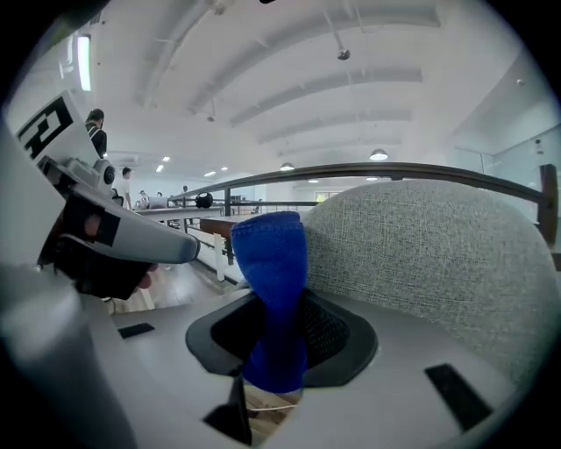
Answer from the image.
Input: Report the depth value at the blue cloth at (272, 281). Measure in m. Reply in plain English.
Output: The distance between the lens and the blue cloth at (272, 281) is 0.08m.
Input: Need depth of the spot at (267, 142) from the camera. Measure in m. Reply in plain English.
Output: The spot at (267, 142) is at a depth of 5.05m.
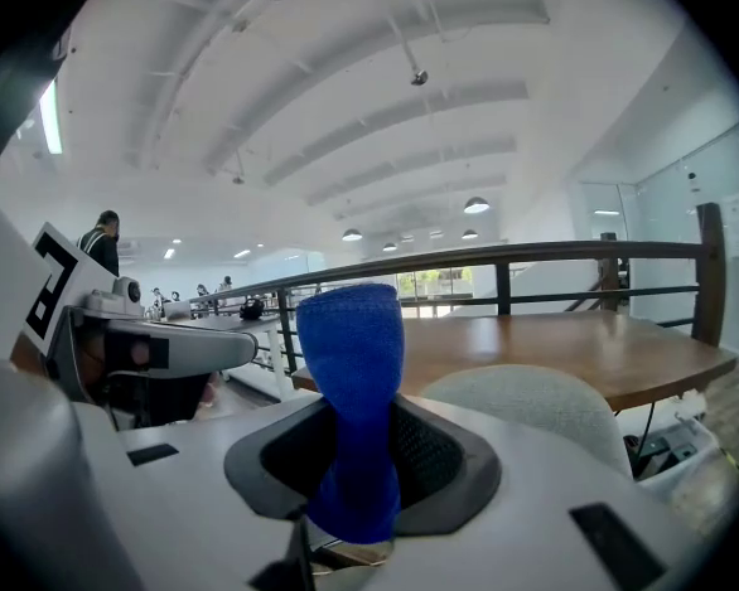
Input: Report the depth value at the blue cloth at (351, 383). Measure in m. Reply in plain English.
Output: The distance between the lens and the blue cloth at (351, 383) is 0.09m.
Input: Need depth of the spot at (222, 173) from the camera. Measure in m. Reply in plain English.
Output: The spot at (222, 173) is at a depth of 2.89m.
